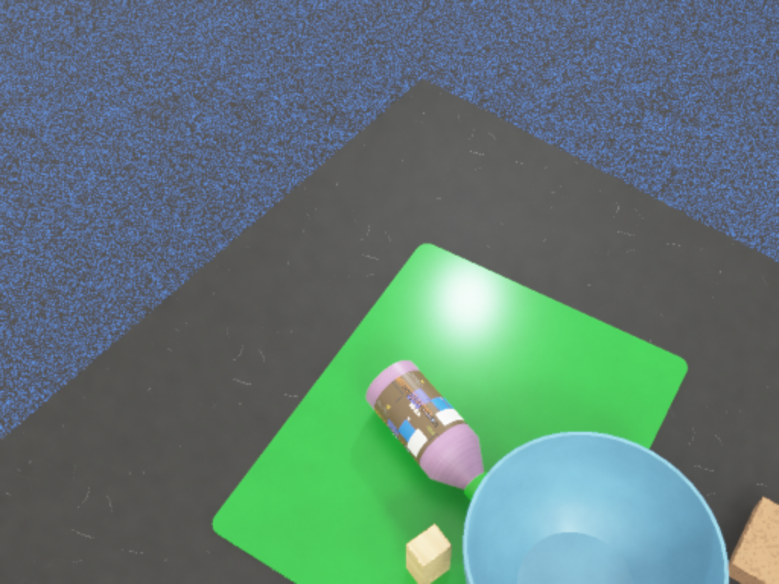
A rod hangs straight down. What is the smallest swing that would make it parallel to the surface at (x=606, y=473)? Approximately 23°
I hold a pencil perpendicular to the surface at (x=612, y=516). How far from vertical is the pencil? Approximately 45°
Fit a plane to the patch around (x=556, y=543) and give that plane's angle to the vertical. Approximately 90°
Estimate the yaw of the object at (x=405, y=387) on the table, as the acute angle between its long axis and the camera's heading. Approximately 35°
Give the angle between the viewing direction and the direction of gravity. Approximately 36°
